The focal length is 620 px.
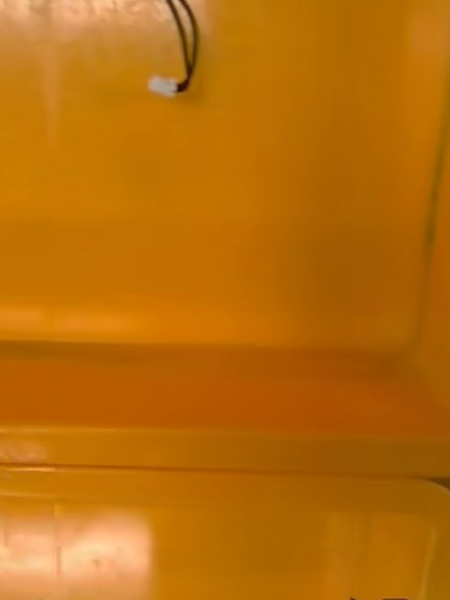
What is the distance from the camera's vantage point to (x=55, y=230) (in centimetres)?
25.0

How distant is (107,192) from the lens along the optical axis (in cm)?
24.6

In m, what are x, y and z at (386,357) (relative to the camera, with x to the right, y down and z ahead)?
(0.070, 0.025, 0.265)

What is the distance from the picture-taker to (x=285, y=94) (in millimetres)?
236

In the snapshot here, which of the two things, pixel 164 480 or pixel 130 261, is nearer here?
pixel 164 480

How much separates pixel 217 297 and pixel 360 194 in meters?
0.071

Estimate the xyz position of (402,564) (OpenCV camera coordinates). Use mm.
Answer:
(71, 106, 241)

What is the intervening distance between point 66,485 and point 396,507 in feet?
0.380

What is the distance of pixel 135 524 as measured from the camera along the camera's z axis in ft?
0.949

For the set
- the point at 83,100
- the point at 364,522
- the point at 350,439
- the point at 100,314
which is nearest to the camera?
the point at 350,439

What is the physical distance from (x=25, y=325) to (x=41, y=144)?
7.5 cm

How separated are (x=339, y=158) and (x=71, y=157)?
0.105 meters

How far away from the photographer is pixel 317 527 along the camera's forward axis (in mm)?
291

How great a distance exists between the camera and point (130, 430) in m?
0.205

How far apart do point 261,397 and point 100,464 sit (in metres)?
0.064

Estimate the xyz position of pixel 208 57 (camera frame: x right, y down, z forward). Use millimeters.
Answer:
(-6, -90, 232)

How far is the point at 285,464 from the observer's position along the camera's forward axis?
8.20 inches

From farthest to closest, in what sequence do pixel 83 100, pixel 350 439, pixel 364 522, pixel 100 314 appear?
pixel 364 522 > pixel 100 314 > pixel 83 100 > pixel 350 439

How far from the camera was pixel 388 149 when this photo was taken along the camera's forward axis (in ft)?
0.793

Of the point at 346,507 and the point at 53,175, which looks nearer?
the point at 346,507

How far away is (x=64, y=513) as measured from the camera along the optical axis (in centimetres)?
28.7

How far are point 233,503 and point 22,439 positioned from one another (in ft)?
0.250
